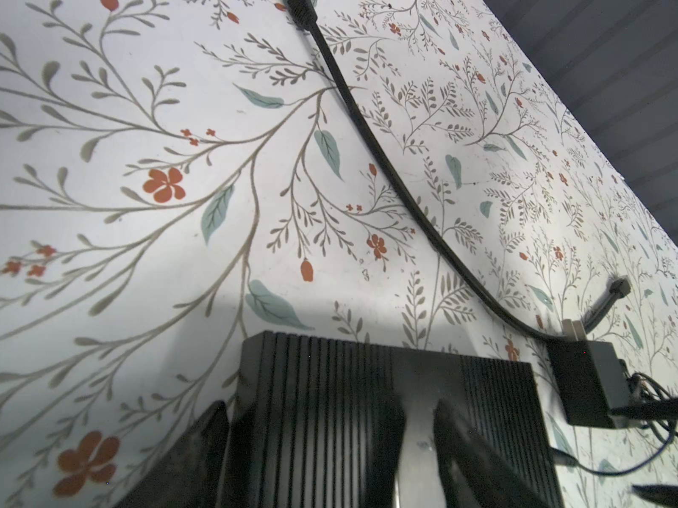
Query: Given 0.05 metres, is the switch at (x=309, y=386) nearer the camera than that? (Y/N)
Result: N
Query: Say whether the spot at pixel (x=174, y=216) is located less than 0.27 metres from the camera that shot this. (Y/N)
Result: Y
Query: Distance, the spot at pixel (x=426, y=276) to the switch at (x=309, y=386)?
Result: 0.109 metres
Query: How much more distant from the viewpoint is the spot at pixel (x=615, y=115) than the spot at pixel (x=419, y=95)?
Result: 0.233 metres
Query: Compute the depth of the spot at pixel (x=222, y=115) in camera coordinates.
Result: 0.141 metres
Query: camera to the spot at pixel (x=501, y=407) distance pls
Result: 0.122 metres
